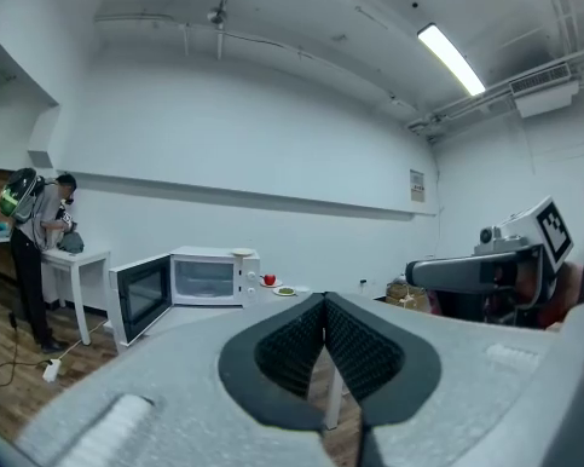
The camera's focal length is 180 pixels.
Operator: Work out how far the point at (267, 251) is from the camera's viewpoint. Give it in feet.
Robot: about 6.9 ft
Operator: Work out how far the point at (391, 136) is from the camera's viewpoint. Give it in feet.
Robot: about 8.0 ft
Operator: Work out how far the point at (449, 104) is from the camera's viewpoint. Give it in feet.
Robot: about 5.6 ft
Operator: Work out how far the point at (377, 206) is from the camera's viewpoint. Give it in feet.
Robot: about 7.9 ft
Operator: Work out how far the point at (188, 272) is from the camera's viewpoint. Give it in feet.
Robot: about 3.5 ft
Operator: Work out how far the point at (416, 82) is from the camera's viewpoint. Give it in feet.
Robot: about 5.6 ft
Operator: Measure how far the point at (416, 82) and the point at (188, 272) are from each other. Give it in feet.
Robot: about 11.4 ft
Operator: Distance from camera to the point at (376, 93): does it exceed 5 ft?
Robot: yes
